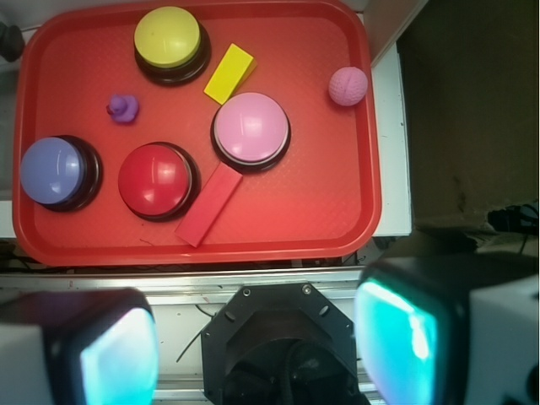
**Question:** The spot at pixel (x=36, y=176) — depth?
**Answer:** 28.2 centimetres

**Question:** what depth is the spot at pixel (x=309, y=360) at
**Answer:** 21.8 centimetres

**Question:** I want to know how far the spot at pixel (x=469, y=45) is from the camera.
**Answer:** 26.9 centimetres

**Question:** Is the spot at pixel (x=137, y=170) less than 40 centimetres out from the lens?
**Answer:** Yep

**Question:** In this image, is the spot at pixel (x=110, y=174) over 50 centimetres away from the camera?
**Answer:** Nope

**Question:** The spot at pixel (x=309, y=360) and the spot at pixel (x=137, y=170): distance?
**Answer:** 24.0 centimetres

